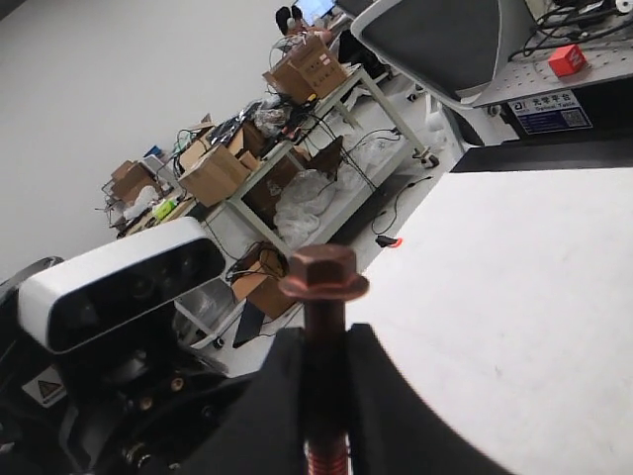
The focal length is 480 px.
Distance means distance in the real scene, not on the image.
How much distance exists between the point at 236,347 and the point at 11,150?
6.847 ft

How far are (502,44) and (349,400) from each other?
111.2cm

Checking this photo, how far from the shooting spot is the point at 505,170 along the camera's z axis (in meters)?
0.726

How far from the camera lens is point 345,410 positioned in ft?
0.338

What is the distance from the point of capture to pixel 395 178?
2562mm

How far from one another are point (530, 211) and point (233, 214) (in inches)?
72.79

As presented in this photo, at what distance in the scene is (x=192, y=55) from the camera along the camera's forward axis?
10.990 feet

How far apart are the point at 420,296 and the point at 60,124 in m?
3.216

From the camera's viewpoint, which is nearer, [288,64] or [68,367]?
[68,367]

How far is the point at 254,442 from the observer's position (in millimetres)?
72

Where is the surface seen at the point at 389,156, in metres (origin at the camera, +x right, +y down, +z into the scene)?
(0.335, -0.300, 2.432)

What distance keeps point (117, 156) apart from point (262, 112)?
155.7 centimetres

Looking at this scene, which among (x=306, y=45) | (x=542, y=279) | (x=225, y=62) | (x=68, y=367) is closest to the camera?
(x=68, y=367)

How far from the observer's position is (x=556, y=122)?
0.701 metres

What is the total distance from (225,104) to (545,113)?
2995 millimetres

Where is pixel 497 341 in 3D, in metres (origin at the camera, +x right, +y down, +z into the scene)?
(0.184, 0.131, 0.511)

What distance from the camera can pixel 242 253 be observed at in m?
2.421

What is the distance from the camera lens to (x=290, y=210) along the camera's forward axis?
249.1 cm

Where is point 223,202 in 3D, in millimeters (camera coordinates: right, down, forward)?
(-441, -63, 2148)

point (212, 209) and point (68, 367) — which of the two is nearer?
point (68, 367)

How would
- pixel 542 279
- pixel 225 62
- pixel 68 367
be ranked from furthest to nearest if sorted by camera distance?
pixel 225 62 > pixel 542 279 > pixel 68 367

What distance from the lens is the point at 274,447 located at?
0.071 m
